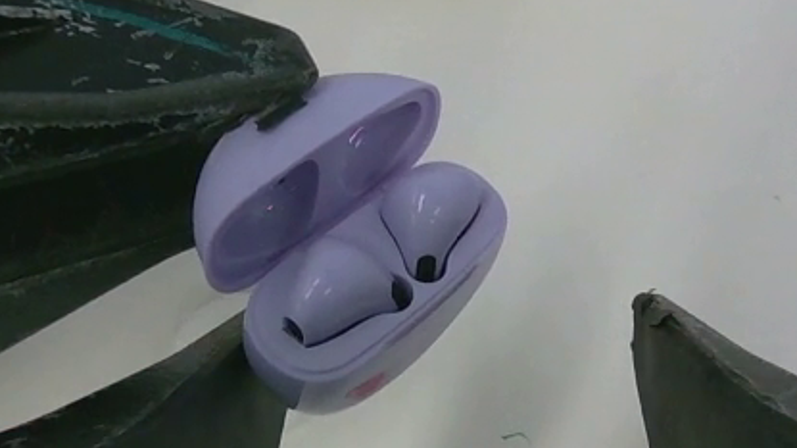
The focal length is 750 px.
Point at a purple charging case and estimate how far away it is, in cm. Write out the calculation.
Pixel: (294, 183)
Edges: (280, 122), (420, 355)
Size in pixels = sqrt((420 - 280)^2 + (355 - 122)^2) = 272 px
Real size ≈ 4.2 cm
Depth = focal length * real size / size in pixels = 750 * 4.2 / 272 = 11.6 cm
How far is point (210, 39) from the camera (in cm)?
10.8
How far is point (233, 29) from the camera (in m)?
0.11
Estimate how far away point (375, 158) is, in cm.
11.7
